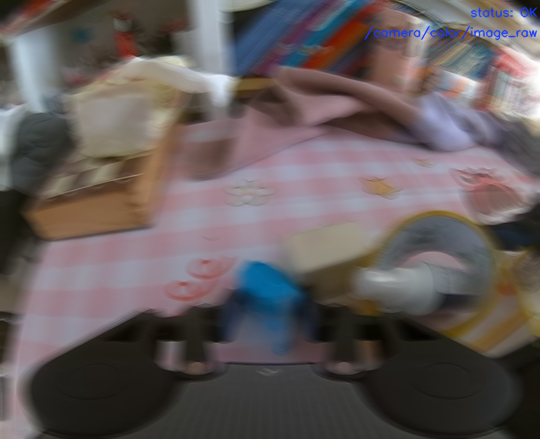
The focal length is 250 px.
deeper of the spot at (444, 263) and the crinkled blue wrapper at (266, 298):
the spot at (444, 263)
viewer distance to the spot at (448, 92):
35 centimeters
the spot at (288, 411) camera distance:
5 centimeters
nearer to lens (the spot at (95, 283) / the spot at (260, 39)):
the spot at (95, 283)
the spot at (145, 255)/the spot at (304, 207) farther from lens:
the spot at (304, 207)
